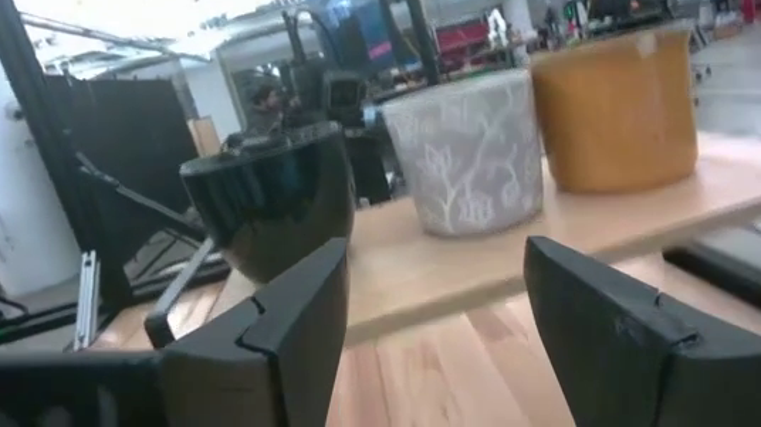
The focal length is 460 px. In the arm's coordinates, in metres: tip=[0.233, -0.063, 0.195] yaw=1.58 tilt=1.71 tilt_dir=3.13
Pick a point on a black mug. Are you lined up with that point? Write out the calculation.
Black mug: at (270, 190)
Going straight down, the gripper lands: below the picture
Gap right in the picture: about -0.088 m
Gap up in the picture: about 0.160 m
Picture right, in the arm's axes = (cos(yaw), sin(yaw)) = (cos(1.58), sin(1.58)) = (-0.009, 1.000)
Picture up, in the arm's axes = (-sin(yaw), cos(yaw)) = (-1.000, -0.009)
Move = gap right * picture right + gap up * picture up = -0.088 * (-0.009, 1.000) + 0.160 * (-1.000, -0.009) = (-0.159, -0.089) m
Goal = tip + move = (0.233, -0.063) + (-0.159, -0.089) = (0.074, -0.152) m
Length of the move = sqrt((-0.159)^2 + (-0.089)^2) = 0.182 m
Lined up (within 0.02 m)? 0.182 >= 0.02, so no
